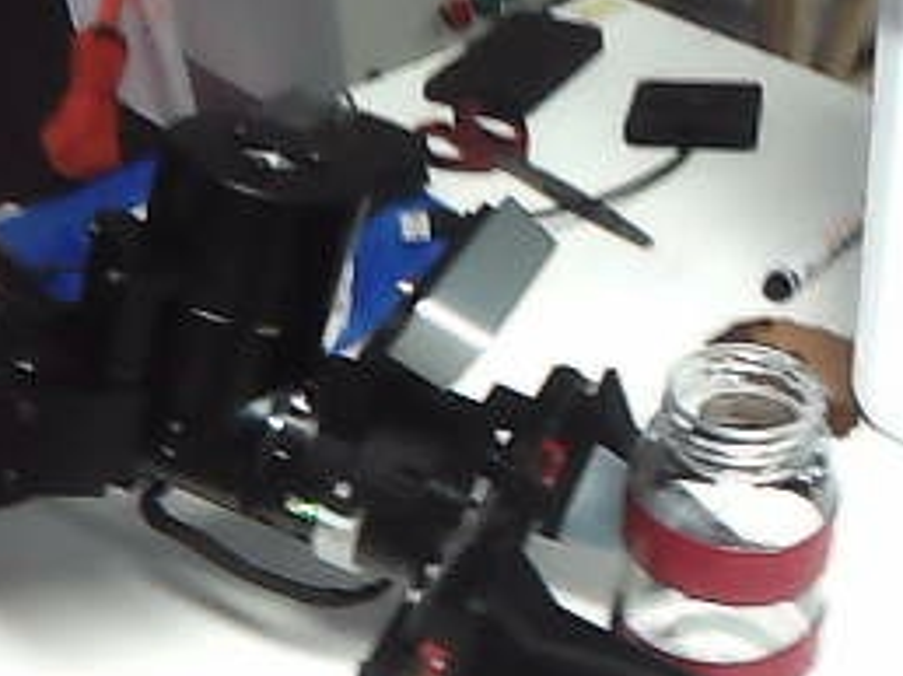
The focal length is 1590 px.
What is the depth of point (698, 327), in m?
0.751
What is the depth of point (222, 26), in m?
2.246
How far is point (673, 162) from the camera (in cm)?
87.7
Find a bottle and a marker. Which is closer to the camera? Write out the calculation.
Bottle: at (733, 495), depth ≈ 45.8 cm
Marker: at (789, 278), depth ≈ 76.5 cm
Comparison: 45.8 < 76.5
Answer: bottle
